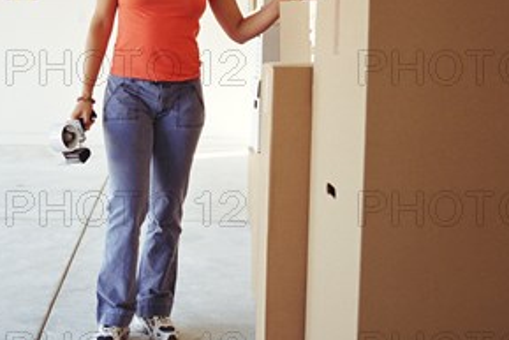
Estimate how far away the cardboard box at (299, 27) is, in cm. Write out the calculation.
Edges: (298, 0), (295, 64)
Real size ≈ 18.3 cm
Apparent size = √((298 - 295)² + (64 - 0)²) = 64 px
Focal length ≈ 850 px
Depth = focal length × real size / apparent size = 850 × 18.3 / 64 = 243.0 cm
